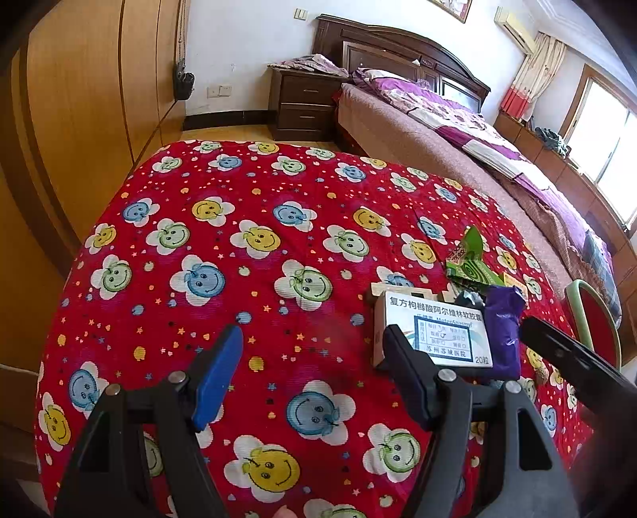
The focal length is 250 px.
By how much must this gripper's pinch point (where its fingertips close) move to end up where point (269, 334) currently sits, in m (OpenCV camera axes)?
(-0.027, 0.008, 0.011)

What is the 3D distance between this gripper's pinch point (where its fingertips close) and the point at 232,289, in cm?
6.3

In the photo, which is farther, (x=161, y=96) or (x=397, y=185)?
(x=161, y=96)

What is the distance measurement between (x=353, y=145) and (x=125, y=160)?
122.7cm

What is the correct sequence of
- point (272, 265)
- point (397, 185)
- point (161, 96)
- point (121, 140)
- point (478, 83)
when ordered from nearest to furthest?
point (272, 265), point (397, 185), point (121, 140), point (161, 96), point (478, 83)

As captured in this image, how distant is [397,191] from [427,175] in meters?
0.10

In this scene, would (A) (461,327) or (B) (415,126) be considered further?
(B) (415,126)

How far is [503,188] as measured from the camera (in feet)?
2.40

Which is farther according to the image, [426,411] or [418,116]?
[418,116]

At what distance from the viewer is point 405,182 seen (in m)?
0.30

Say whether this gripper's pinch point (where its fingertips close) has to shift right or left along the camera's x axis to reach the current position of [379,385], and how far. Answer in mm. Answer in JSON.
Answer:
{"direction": "right", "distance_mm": 39}

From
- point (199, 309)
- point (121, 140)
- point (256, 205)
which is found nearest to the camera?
point (199, 309)

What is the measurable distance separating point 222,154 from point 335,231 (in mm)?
176

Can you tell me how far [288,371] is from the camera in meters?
0.13

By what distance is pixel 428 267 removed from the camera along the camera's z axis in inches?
8.05

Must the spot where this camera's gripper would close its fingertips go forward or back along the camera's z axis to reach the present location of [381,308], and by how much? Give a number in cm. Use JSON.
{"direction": "forward", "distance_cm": 2.0}

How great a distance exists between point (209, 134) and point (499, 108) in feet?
11.22

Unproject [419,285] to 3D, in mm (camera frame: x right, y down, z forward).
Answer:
(86, 18, 190)

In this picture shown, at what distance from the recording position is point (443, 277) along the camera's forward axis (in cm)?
20.1

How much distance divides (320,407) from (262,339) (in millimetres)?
52

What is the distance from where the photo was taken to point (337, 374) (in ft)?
0.43

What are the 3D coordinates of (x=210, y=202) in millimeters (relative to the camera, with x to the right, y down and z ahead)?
(-96, -56, 204)

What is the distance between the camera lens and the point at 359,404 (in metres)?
0.12

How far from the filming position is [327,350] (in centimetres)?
14.1

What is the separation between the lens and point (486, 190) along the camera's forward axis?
67.6cm

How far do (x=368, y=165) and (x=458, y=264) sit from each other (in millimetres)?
172

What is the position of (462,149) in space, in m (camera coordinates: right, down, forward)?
(0.668, -0.519, 0.883)
